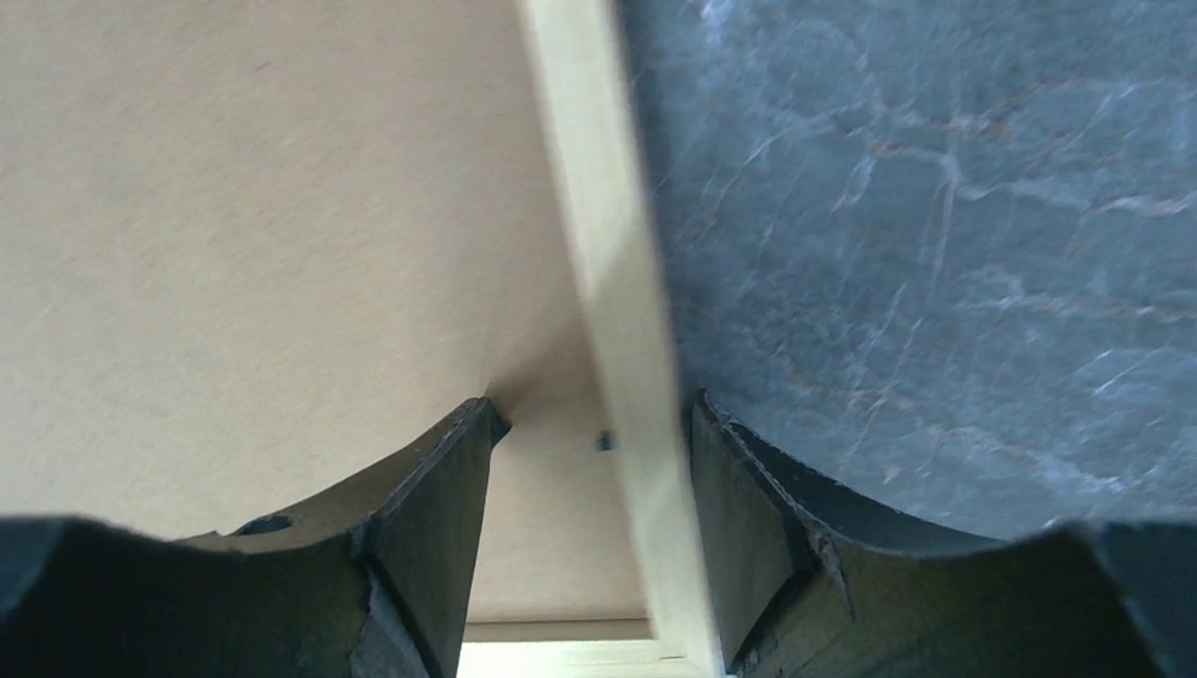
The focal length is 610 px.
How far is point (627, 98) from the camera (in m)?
0.129
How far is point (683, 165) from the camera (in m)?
0.132
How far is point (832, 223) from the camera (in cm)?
13.2
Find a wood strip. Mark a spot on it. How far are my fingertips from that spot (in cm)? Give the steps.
Where the fingertips would meet: pixel (588, 410), depth: about 15.0 cm
Wood strip: pixel (587, 126), depth: about 13.0 cm
Forward = object depth - fingertip depth = 13.0 - 15.0 = -2.0 cm
Right of the fingertips: about 0.0 cm
Down from the fingertips: about -6.3 cm
Total distance = sqrt(forward^2 + right^2 + down^2) = sqrt((-2.0)^2 + 0.0^2 + (-6.3)^2) = 6.6 cm
